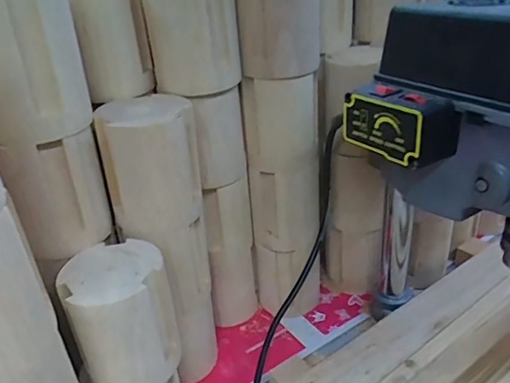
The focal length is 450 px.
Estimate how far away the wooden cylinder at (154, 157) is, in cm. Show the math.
Edges: (139, 97), (168, 230)
Physical span: about 11.7 cm
Span in pixels = sqrt((168 - 139)^2 + (230 - 97)^2) = 136 px
Distance from the camera = focal length * physical span / span in pixels = 450 * 11.7 / 136 = 38.7 cm
